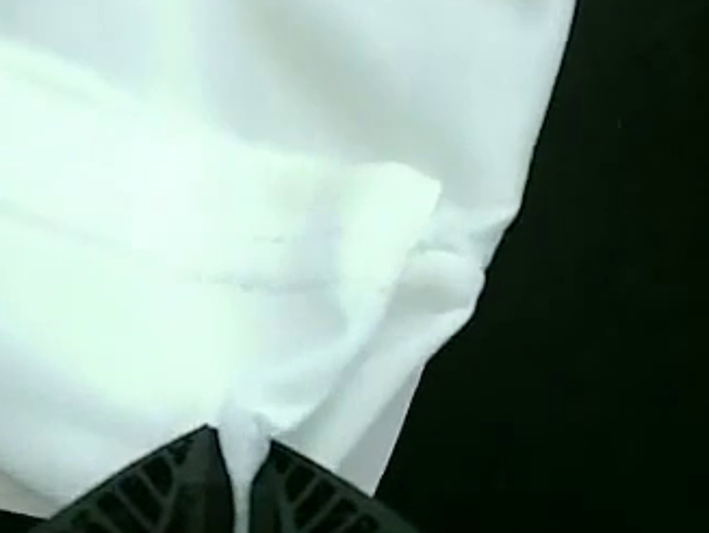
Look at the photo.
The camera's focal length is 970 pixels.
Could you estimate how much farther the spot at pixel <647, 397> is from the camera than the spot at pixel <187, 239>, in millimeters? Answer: approximately 33 mm
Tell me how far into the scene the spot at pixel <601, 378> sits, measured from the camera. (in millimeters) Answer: approximately 185 mm
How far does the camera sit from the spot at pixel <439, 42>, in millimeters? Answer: approximately 155 mm
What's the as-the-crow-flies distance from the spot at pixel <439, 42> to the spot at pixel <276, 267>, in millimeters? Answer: approximately 43 mm
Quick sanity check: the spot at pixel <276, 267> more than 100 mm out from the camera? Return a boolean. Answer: true
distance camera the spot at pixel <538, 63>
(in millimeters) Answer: approximately 159 mm
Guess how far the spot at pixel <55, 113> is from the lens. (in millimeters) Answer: approximately 151 mm
